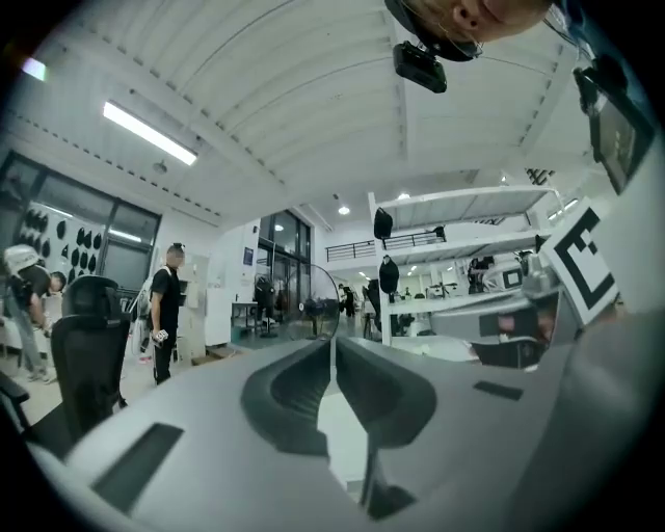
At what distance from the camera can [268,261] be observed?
4.85 metres

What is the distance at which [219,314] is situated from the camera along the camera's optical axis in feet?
7.95

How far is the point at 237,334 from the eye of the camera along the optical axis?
2.68m

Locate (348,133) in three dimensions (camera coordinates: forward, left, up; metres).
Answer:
(1.484, -0.171, 1.497)

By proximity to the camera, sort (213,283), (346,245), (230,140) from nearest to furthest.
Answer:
(230,140) → (213,283) → (346,245)

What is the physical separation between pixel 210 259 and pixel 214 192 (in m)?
1.32

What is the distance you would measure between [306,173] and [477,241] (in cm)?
221.9

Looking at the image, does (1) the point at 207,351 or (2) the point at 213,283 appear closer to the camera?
(1) the point at 207,351

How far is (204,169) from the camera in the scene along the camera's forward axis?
1683 millimetres

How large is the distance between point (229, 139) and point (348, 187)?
164.3 centimetres

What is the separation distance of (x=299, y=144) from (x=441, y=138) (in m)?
1.75

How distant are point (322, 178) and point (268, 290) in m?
2.88

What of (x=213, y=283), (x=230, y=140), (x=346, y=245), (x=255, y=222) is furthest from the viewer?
(x=346, y=245)

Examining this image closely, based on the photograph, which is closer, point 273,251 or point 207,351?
point 207,351

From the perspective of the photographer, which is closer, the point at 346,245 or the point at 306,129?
the point at 306,129

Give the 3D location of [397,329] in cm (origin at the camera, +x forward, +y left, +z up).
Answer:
(182.5, -80.9, -83.3)

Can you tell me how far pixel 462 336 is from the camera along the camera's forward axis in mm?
112

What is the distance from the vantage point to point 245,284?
3.54 meters

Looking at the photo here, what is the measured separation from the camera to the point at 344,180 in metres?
2.07

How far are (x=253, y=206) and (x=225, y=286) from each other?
1.81 m

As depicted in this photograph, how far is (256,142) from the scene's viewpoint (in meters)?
1.49

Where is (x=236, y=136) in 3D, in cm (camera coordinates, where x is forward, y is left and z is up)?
(133.7, 112.0, 147.6)

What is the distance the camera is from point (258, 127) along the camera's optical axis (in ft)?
4.23
